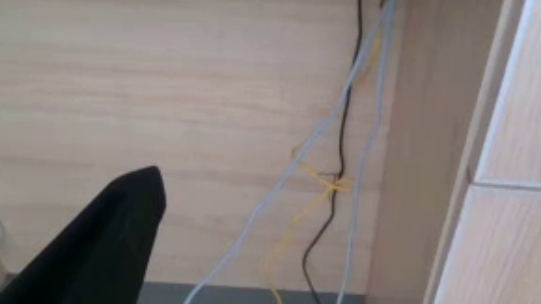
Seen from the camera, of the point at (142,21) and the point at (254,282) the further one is the point at (254,282).
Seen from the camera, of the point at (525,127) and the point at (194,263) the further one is the point at (194,263).
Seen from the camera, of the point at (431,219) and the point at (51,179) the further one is the point at (51,179).
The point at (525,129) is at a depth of 32.2 cm.
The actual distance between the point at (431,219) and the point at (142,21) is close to 58.7 cm.
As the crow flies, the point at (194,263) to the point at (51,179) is 29.7 cm.
